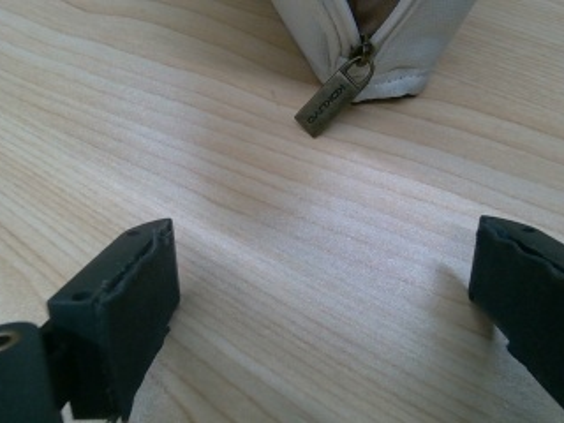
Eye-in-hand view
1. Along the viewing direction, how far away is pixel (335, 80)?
Approximately 12.1 cm
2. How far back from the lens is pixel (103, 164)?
Approximately 12.9 cm
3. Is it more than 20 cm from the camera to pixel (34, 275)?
No
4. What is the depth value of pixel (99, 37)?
Approximately 15.9 cm
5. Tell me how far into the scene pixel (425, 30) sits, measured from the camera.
Approximately 11.5 cm
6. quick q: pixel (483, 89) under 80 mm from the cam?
No
